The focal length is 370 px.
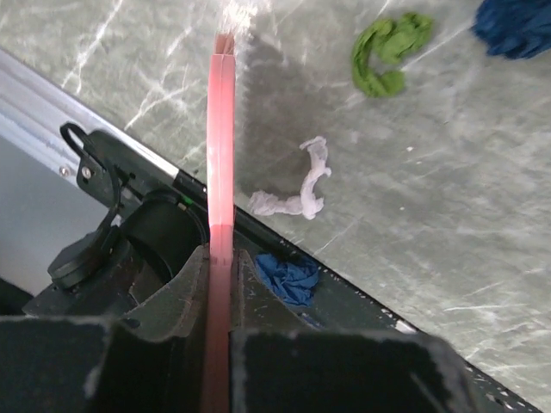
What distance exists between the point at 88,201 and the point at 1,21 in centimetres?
16.5

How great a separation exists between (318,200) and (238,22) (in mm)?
131

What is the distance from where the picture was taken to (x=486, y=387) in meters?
0.332

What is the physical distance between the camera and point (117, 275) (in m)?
0.202

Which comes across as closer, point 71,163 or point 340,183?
point 340,183

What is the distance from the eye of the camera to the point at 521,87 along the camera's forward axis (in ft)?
0.673

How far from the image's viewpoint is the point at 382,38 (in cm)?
19.4

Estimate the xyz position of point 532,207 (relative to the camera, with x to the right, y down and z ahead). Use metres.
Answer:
(0.155, 0.001, 0.238)

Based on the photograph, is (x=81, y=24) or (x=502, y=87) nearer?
(x=502, y=87)

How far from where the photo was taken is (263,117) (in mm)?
255

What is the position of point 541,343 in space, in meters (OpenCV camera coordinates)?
(0.196, 0.102, 0.291)

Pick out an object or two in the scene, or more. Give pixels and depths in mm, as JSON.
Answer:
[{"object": "white scrap", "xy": [308, 203], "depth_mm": 277}]

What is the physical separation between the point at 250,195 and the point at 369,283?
0.394ft

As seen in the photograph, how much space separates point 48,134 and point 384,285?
1.045 ft

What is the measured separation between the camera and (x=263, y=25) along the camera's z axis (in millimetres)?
223

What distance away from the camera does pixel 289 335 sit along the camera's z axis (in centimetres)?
3.5

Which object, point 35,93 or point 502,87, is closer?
point 502,87

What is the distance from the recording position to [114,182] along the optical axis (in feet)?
1.038
